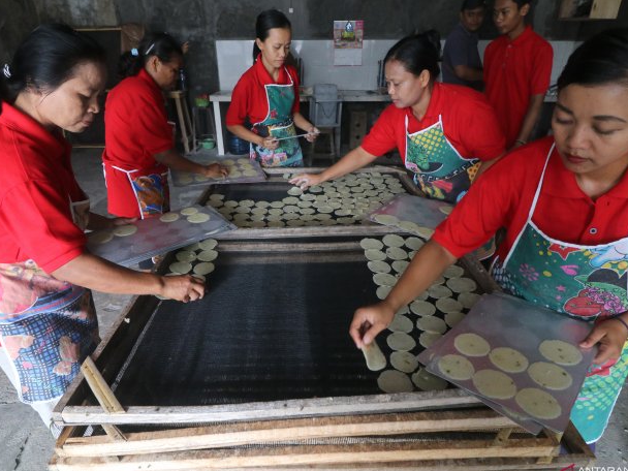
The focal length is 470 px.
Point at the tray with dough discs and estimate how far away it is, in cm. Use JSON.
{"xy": [516, 358], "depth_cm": 93.2}
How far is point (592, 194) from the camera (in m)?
1.00
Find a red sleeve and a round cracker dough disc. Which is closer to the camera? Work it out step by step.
Red sleeve: pixel (479, 212), depth ≈ 107.3 cm
Round cracker dough disc: pixel (494, 384), depth ≈ 88.0 cm
Depths: 88.0 < 107.3
Closer to the camera: round cracker dough disc
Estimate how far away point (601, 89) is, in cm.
81.2
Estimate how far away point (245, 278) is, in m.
1.29
